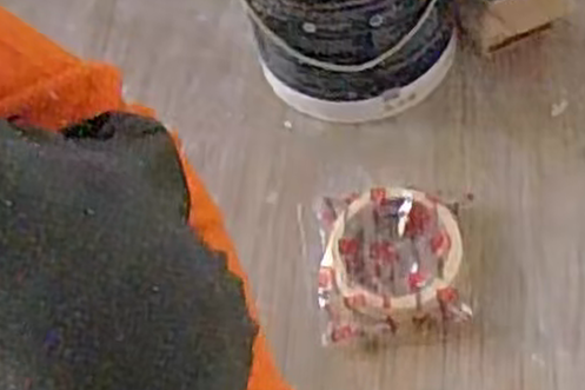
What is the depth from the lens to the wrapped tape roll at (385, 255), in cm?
69.3
